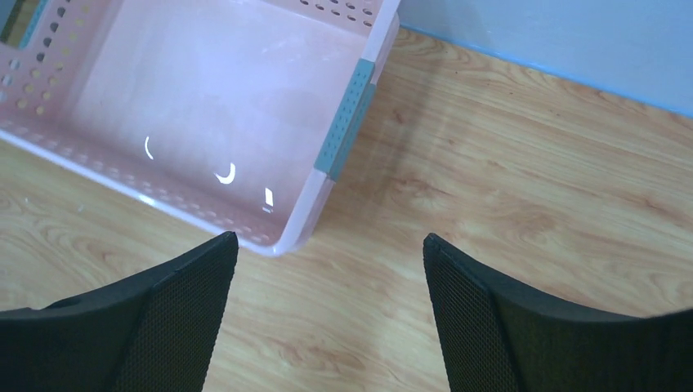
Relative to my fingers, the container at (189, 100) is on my left.
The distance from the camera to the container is 36.3 cm.
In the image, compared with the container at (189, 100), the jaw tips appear lower.
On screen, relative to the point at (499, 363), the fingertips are higher.
